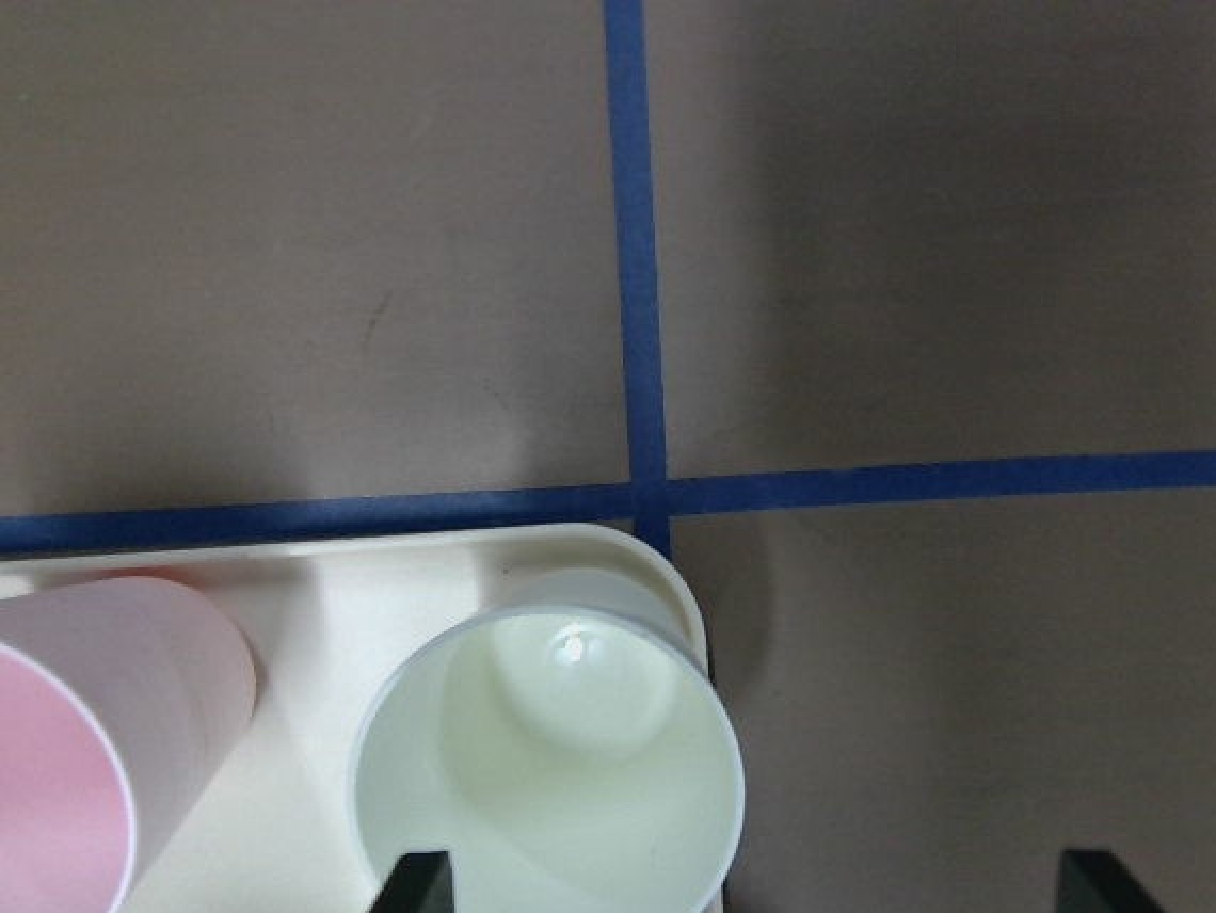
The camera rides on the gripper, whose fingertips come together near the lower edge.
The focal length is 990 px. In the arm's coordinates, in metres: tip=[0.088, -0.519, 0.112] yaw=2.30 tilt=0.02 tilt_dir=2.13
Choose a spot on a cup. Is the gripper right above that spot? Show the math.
Cup: at (124, 673)
Spot straight below the gripper: (747, 779)
Offset right in the picture ≈ -0.127 m
Offset up in the picture ≈ 0.023 m
Picture right, in the arm's axes = (cos(yaw), sin(yaw)) = (cos(2.30), sin(2.30)) = (-0.666, 0.746)
Picture up, in the arm's axes = (-sin(yaw), cos(yaw)) = (-0.746, -0.666)
Move = offset right · picture right + offset up · picture up = -0.127 · (-0.666, 0.746) + 0.023 · (-0.746, -0.666) = (0.067, -0.110) m
New position = tip + move = (0.088, -0.519) + (0.067, -0.110) = (0.155, -0.629) m
Length of the move = √(0.067² + (-0.110)²) = 0.129 m
Lined up (within 0.02 m)? 0.129 ≥ 0.02, so no
